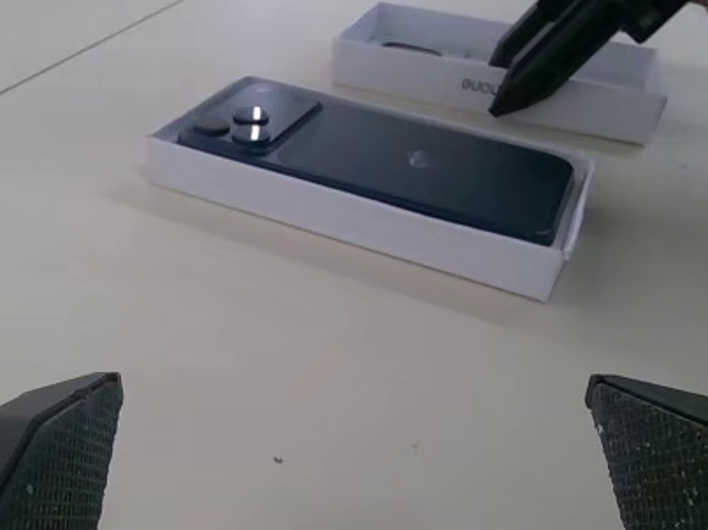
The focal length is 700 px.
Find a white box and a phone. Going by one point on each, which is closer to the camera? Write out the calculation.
White box: at (615, 97), depth ≈ 34.9 cm
Phone: at (325, 123), depth ≈ 29.8 cm
Depths: 29.8 < 34.9
Closer: phone
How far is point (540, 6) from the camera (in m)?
0.354
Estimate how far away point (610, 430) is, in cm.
9.9
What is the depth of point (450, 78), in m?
0.378
